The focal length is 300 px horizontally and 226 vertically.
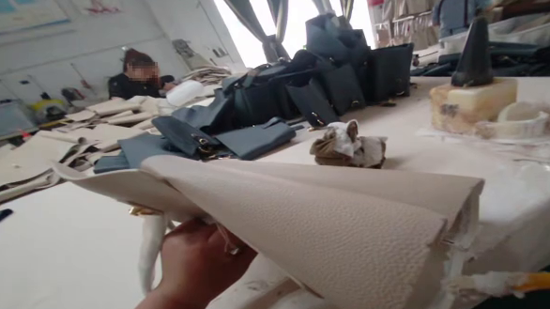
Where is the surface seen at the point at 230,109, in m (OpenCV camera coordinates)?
(-0.153, -0.206, 1.106)

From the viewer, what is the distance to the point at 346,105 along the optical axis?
92.9 cm

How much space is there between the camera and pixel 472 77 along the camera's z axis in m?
0.534

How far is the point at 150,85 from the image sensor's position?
2785mm

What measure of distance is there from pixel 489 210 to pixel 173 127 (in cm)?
80.0

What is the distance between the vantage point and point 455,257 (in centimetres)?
28.1

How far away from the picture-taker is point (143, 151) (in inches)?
34.79

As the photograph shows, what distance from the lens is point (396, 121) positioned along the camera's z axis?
75.5 centimetres

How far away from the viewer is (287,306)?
29.8cm

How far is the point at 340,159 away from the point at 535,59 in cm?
118.4

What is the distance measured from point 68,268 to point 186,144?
46.0cm

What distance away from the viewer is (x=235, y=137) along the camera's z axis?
874 millimetres

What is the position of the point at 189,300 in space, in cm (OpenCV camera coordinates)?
(-7.2, 16.3, 24.0)

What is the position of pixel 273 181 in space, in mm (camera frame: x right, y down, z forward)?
(0, 21, 172)

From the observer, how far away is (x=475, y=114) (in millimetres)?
539
